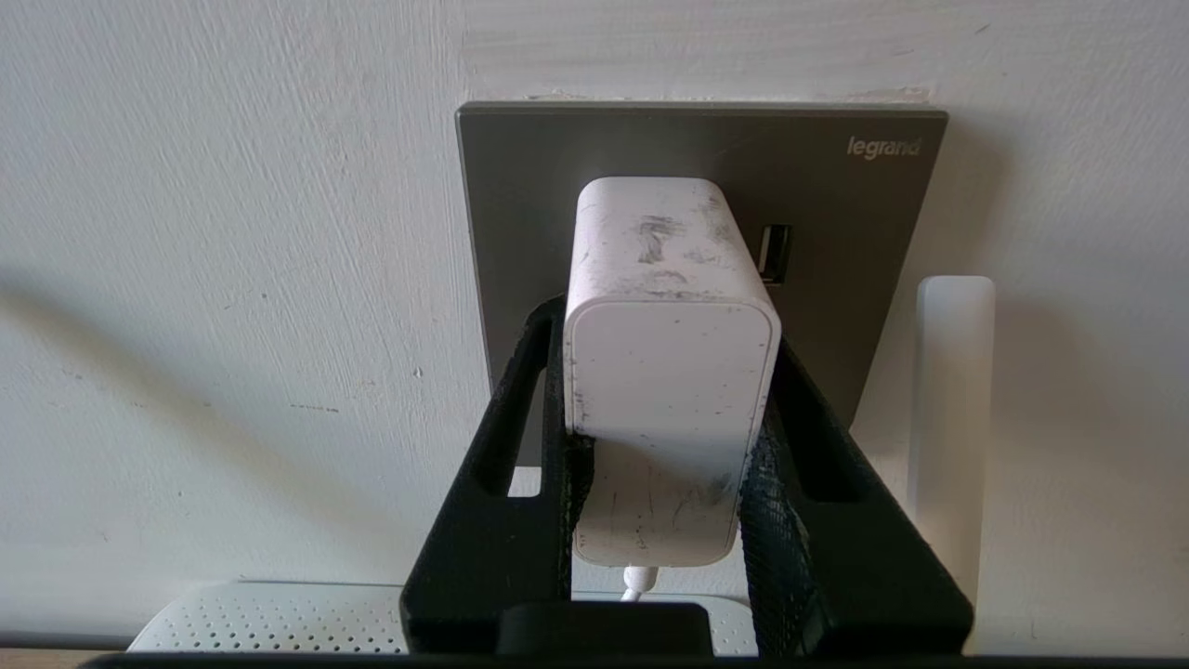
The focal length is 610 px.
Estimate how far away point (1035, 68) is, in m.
0.109
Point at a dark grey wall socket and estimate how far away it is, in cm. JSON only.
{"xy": [819, 170], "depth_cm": 11.3}
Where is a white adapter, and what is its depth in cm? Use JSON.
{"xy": [671, 340], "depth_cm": 8.8}
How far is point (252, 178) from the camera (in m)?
0.130
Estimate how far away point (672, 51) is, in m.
0.111
